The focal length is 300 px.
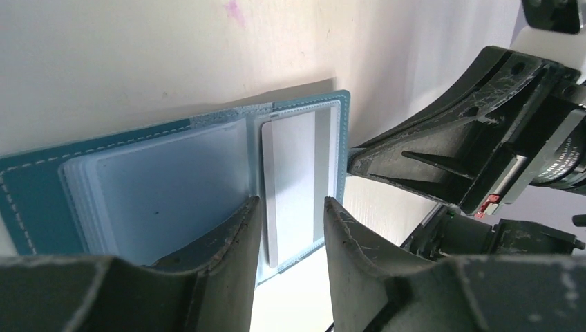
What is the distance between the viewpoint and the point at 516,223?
14.94 inches

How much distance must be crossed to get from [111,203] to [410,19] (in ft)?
0.77

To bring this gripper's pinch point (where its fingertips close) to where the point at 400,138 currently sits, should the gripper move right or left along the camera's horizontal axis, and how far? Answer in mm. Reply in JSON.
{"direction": "right", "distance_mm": 71}

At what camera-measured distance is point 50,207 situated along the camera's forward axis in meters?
0.09

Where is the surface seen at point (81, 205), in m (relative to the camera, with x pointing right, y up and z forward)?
(-0.068, -0.012, 0.095)

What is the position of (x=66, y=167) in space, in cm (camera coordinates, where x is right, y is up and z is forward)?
(-6.9, 0.0, 8.9)

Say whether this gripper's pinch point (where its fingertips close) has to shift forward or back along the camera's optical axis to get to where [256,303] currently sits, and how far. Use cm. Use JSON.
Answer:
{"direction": "forward", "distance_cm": 3.3}

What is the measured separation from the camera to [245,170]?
0.452 ft

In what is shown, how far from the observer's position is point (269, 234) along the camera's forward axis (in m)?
0.16

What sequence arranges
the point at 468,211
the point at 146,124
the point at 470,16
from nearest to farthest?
the point at 146,124 → the point at 468,211 → the point at 470,16

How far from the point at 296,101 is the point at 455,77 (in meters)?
0.28

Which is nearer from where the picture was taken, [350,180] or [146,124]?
[146,124]

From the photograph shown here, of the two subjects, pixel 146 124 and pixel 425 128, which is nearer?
pixel 146 124

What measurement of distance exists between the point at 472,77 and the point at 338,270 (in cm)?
16.9

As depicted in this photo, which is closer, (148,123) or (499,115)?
(148,123)

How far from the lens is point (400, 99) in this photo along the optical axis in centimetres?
25.3

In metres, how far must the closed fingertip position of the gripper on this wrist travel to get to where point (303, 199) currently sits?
0.03

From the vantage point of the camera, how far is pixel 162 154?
109 millimetres

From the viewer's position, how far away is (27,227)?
0.285 feet

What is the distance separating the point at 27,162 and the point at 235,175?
7.1 cm

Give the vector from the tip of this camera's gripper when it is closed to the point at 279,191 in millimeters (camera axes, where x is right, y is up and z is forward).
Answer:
(-6, 4, 10)

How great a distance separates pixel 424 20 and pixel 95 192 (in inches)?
10.43

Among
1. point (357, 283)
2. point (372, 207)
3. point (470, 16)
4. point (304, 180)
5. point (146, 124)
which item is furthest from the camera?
point (470, 16)

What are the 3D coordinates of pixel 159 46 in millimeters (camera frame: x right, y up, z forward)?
(-47, 42, 102)

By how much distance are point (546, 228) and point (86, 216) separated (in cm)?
46.3

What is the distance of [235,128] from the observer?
0.421 ft

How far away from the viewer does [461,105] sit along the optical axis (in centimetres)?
18.6
